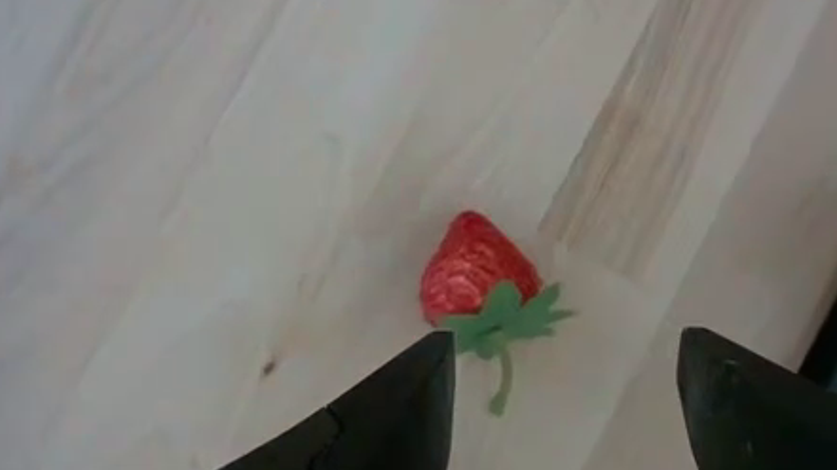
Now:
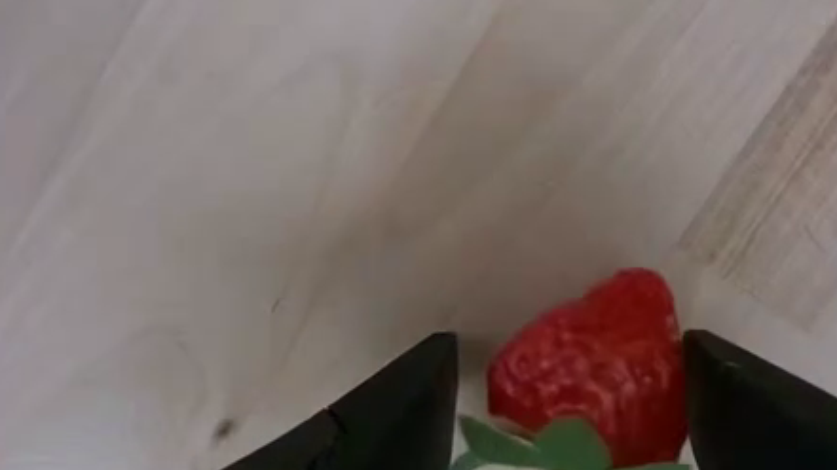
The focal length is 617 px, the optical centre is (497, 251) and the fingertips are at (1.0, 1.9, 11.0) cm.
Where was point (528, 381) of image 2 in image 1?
[448, 289]
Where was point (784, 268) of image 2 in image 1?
[606, 239]
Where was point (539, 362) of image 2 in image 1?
[452, 277]
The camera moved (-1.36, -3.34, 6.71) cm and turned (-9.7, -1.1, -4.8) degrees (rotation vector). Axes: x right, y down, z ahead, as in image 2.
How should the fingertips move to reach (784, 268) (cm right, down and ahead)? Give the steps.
In image 1: (606, 239)
Lens distortion: small
With the camera's turn undone = (606, 239) rotated by (9.7, 1.1, 4.8) degrees = (625, 143)
Parallax in x = 625 - 784 = -159 px
Pixels from centre = 625 - 497 = 128 px
Depth = (focal length * move right - pixels from centre * move ahead) / parallax = (617 * (-1.36) - 128 * 6.71) / (-159) = (-839.12 - 858.88) / (-159) = -1698 / (-159) = 10.7 cm
Right of the camera = (x - centre x) * depth / focal length = (784 - 497) * 10.7 / 617 = 5.0 cm
Down from the camera = (y - centre y) * depth / focal length = (268 - 251) * 10.7 / 617 = 0.3 cm
From the fingertips = (right, down, depth) - fingertips = (5.0, 0.3, 10.7) - (1.0, 1.9, 11.0) = (4.0, -1.6, -0.3) cm
Between the fingers? maybe
